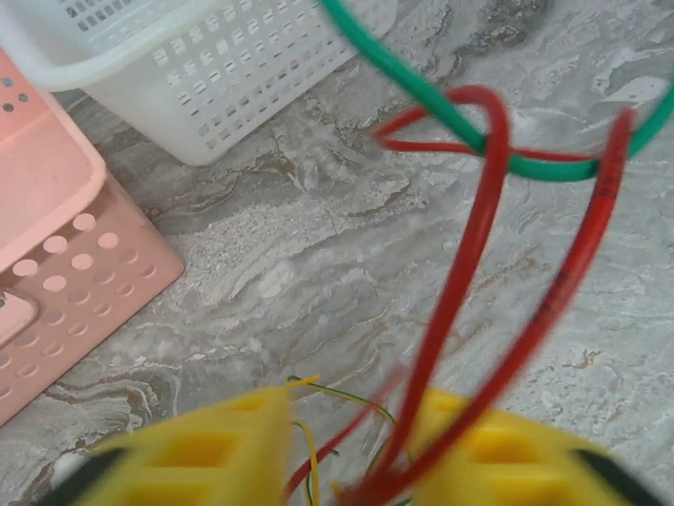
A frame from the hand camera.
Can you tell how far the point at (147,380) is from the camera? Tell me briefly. The distance between the lens and the point at (147,380) is 21.0 cm.
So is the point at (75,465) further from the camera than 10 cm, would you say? Yes.
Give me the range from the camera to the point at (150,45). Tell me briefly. The range from the camera to the point at (150,45) is 18.2 cm.
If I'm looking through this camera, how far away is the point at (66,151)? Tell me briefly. From the lens, the point at (66,151) is about 33.4 cm away.
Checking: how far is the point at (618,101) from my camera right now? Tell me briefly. In camera coordinates, the point at (618,101) has a depth of 23.4 cm.
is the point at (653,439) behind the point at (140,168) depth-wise No.
